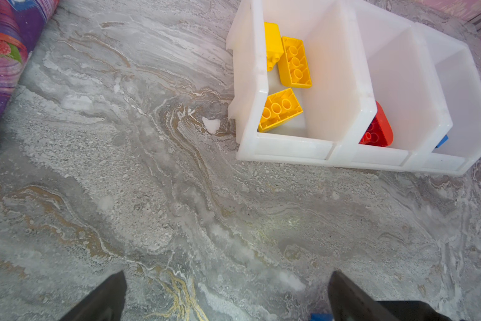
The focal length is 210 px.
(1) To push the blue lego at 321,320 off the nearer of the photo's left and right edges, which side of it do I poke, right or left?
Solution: left
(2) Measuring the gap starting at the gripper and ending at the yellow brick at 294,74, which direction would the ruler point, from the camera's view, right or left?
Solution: right
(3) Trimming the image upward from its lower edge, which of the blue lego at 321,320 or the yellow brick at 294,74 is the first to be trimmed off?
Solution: the blue lego
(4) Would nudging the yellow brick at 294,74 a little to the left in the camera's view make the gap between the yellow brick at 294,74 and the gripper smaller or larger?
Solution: smaller
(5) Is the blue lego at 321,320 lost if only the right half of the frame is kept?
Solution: no
